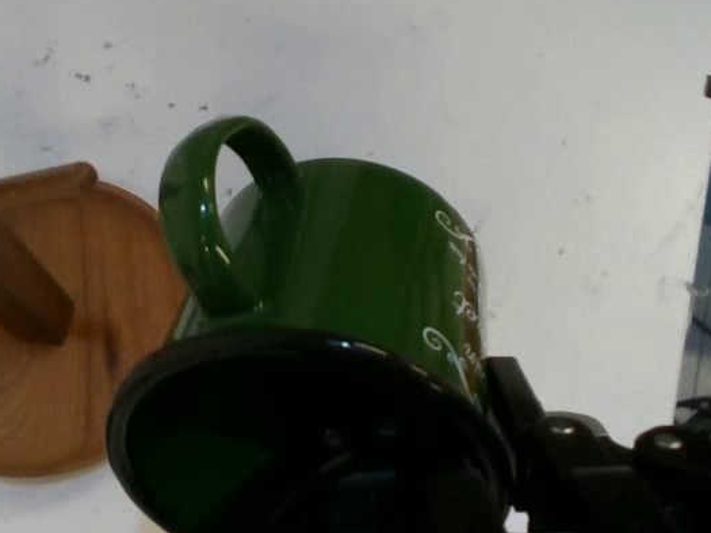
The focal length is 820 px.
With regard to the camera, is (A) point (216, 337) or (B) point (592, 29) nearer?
(A) point (216, 337)

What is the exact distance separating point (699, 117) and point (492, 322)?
6.70 inches

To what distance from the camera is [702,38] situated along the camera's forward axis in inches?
18.87

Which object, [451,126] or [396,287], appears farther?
[451,126]

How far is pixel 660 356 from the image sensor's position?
40.3 cm

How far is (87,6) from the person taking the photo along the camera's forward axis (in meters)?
0.485

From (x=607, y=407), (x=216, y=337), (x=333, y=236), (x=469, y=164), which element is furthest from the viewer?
(x=469, y=164)

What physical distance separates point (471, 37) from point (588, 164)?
0.103 metres

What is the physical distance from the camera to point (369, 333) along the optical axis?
5.43 inches

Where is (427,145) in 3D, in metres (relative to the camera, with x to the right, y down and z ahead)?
(0.039, -0.066, 0.449)

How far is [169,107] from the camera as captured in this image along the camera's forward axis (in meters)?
0.458

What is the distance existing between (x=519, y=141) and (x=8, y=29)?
30.2cm

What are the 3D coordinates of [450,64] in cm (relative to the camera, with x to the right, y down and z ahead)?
(5.4, -11.6, 47.1)

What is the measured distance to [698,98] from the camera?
0.463 metres

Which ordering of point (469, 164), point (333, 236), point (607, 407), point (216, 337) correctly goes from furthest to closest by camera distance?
point (469, 164) > point (607, 407) > point (333, 236) > point (216, 337)

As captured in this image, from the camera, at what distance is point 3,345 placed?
15.01 inches

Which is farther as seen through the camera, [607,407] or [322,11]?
[322,11]

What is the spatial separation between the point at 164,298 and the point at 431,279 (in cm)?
25.4

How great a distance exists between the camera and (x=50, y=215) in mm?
408

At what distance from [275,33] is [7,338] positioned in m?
0.228

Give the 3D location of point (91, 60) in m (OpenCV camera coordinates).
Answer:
(-0.152, -0.119, 0.470)

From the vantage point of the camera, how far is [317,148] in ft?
1.471

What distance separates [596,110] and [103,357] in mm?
293
